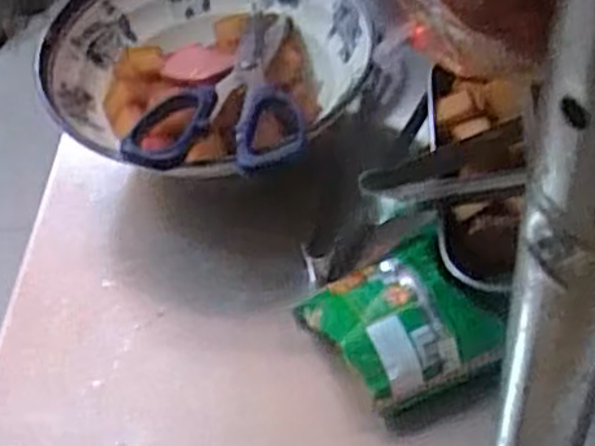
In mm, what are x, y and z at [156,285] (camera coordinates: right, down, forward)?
(-84, 38, 537)

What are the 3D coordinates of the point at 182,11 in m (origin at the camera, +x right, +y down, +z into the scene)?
(-0.080, -0.147, 0.630)

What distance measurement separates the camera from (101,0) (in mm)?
602

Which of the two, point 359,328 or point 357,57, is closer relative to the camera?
point 359,328

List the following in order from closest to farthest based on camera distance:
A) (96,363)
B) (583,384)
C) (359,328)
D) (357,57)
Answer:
(583,384) < (359,328) < (96,363) < (357,57)

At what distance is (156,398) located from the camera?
1.596 feet

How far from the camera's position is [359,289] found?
47.7cm

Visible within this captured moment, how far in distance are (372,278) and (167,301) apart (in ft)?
0.41

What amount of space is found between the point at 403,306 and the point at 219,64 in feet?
0.67

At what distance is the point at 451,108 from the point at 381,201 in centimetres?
9.6

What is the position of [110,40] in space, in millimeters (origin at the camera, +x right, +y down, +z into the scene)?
(-123, -121, 604)

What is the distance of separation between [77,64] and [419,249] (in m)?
0.25

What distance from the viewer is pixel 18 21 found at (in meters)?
1.99

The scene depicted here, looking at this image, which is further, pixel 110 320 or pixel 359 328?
pixel 110 320

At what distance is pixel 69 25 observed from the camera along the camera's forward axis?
1.906 feet

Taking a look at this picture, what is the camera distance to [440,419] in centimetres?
46.2

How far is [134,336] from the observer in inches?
20.09

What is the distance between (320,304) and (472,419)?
10.1 centimetres

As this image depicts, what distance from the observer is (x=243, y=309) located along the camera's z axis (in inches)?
20.43

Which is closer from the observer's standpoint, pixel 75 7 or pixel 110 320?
pixel 110 320

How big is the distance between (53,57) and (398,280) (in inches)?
9.99

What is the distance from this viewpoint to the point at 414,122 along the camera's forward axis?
0.58m

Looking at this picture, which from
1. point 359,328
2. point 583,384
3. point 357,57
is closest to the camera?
point 583,384
